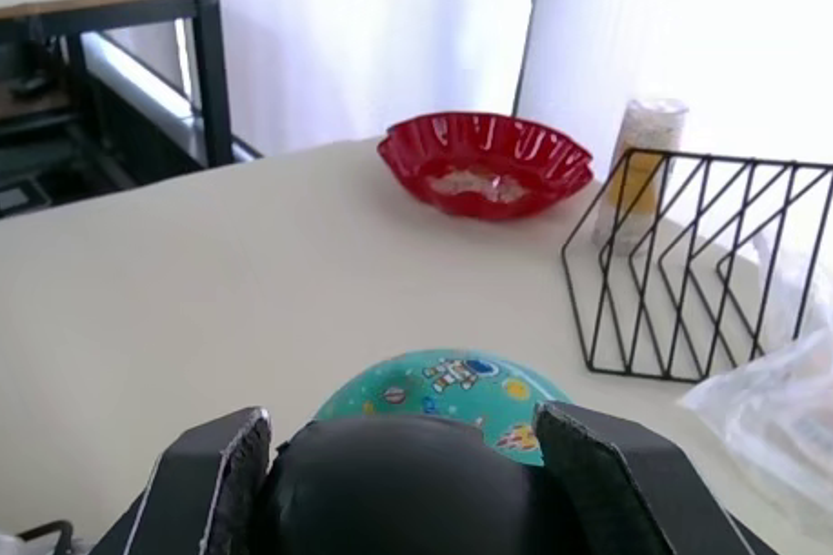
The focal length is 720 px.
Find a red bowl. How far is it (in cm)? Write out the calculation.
Position in the image: (488, 166)
Edges: (390, 166), (588, 166)
Apparent size = 588 − 390 = 198 px
True size ≈ 22.4 cm
Distance from the camera = focal length × true size / apparent size = 720 × 22.4 / 198 = 81.5 cm
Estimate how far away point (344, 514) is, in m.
0.073
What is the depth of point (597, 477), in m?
0.075
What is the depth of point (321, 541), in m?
0.072
